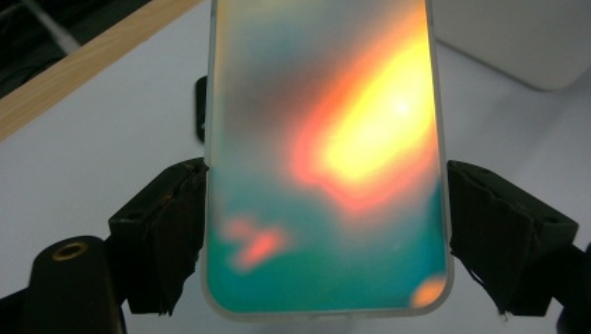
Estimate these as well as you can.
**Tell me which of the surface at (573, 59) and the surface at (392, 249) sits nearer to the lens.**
the surface at (392, 249)

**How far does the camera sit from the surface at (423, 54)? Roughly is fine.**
about 9 cm

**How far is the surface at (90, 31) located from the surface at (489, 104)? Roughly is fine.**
about 175 cm

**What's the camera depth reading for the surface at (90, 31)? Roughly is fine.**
about 144 cm

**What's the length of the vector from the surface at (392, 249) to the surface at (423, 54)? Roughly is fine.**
about 6 cm

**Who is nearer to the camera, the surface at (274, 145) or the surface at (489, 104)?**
the surface at (274, 145)

